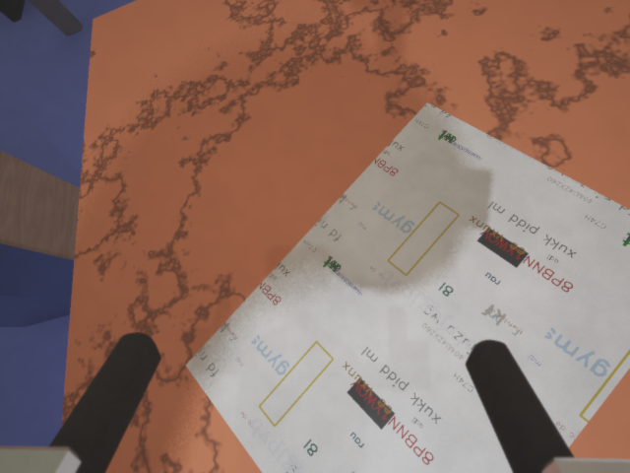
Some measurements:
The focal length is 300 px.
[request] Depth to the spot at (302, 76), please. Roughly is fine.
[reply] 298 mm
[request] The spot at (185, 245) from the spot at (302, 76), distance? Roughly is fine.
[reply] 201 mm
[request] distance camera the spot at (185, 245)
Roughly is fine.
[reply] 268 mm
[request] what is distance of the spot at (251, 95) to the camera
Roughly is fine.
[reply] 306 mm
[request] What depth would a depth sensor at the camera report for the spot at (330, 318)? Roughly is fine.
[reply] 221 mm
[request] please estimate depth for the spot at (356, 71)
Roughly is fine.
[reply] 285 mm
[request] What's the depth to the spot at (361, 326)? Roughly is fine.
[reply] 214 mm
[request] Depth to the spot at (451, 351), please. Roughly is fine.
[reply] 197 mm
